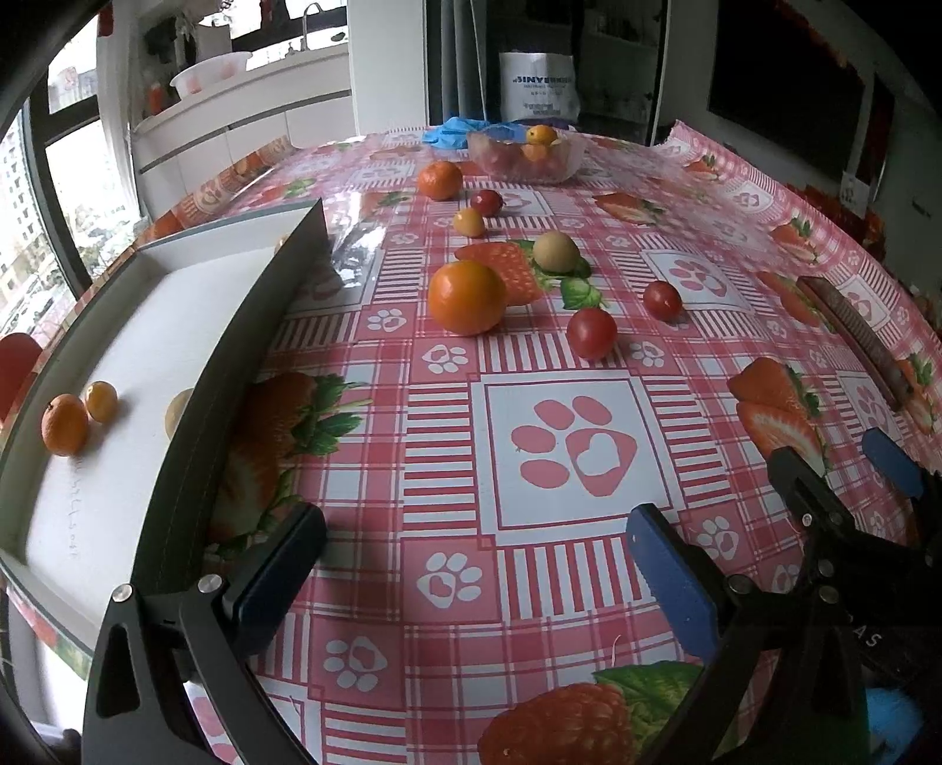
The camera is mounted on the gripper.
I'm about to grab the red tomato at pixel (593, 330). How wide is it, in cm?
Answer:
roughly 2.2 cm
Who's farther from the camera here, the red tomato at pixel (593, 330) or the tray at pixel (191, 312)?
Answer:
The tray is the farther one.
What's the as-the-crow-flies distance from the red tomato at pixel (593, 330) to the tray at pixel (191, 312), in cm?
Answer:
About 25.5 cm.
